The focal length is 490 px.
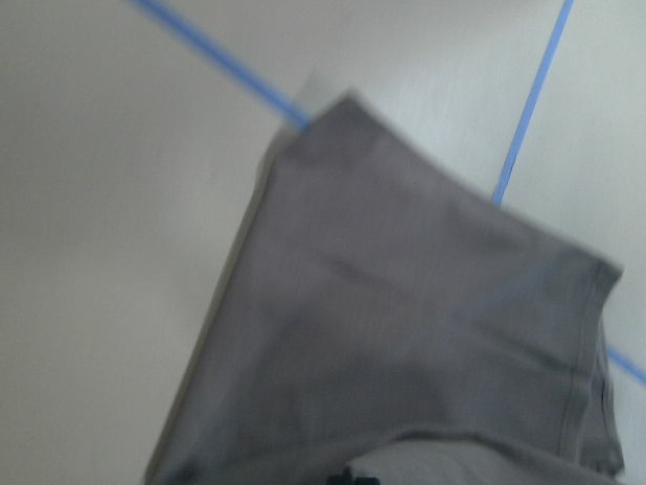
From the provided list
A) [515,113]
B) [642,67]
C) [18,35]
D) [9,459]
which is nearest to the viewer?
[9,459]

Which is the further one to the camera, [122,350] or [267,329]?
[267,329]

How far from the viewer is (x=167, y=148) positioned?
287 millimetres

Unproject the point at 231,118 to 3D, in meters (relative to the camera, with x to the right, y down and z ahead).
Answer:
(-0.058, -0.078, 0.306)

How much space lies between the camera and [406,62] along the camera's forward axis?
0.374 metres

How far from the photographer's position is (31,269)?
25.1 cm

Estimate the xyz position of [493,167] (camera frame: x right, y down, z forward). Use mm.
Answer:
(140, -61, 401)

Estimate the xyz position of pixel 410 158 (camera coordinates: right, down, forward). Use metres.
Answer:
(0.065, -0.063, 0.364)

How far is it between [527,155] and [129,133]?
0.320 meters

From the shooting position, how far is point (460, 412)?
1.122 ft

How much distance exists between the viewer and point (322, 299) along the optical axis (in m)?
0.319

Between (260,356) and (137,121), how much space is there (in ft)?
0.519

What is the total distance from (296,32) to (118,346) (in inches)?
9.19

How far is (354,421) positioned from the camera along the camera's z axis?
12.45 inches

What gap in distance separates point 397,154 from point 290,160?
0.088 meters

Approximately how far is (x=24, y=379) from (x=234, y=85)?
8.12 inches

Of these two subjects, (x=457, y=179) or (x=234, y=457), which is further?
(x=457, y=179)

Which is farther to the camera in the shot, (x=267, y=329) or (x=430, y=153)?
(x=430, y=153)

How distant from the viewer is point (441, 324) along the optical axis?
35.3 cm

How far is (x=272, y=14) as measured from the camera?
330 mm

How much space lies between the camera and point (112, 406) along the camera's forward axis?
26.0cm

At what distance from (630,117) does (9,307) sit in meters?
0.556

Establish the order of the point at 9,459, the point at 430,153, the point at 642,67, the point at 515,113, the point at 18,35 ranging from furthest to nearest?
the point at 642,67
the point at 515,113
the point at 430,153
the point at 18,35
the point at 9,459
